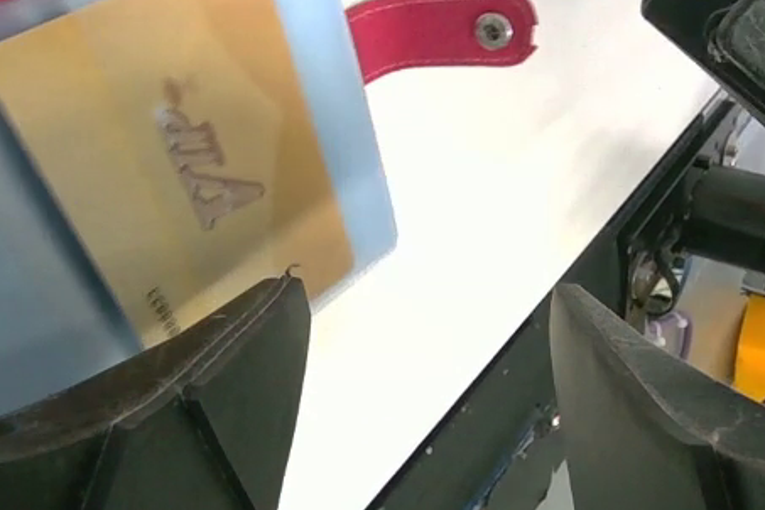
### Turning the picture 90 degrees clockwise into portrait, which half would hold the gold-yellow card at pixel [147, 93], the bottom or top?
top

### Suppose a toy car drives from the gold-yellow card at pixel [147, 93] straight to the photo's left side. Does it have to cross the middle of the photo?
no

